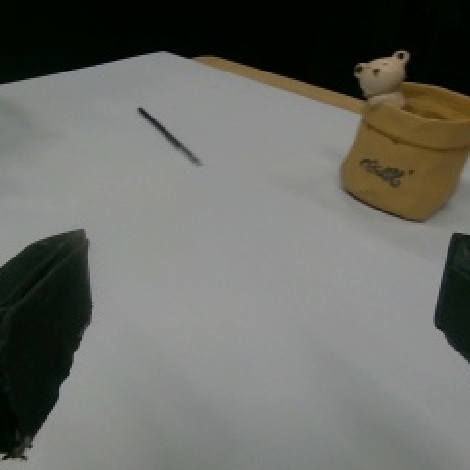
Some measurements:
depth at the pouch (inches): 11.0
the pouch width (real) (inches): 2.9
